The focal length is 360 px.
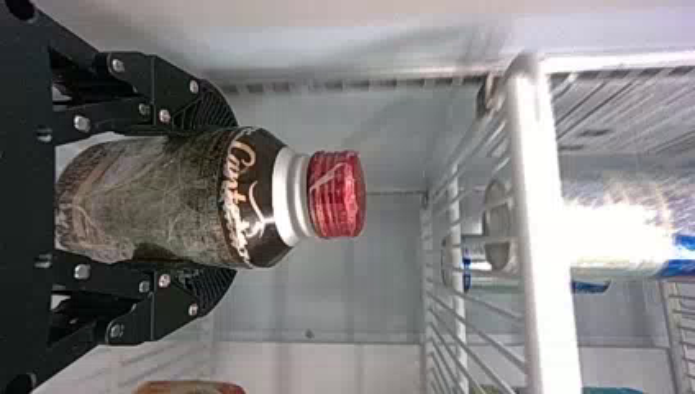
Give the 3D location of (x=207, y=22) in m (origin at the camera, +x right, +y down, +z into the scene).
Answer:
(-0.059, -0.070, 0.143)

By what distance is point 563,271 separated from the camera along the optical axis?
0.383ft

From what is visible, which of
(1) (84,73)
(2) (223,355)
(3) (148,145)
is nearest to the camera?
(1) (84,73)

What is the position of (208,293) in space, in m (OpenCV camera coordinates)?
(-0.059, 0.040, 0.146)

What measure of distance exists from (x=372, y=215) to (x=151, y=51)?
347 millimetres

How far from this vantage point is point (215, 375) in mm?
447

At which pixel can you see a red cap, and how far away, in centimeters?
[336, 194], 13.0 centimeters

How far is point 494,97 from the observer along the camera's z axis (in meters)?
0.169

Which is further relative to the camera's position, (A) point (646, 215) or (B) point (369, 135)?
(B) point (369, 135)

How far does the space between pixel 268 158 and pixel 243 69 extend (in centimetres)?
6.6

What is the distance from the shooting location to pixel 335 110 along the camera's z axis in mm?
218

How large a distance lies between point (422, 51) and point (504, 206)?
81mm

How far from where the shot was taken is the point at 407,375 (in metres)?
0.428

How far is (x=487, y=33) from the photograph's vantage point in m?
0.150

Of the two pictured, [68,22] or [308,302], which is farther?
[308,302]

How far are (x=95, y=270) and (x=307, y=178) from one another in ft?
0.234

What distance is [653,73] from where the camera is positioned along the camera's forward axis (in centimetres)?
17.4

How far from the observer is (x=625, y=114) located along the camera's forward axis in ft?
0.747
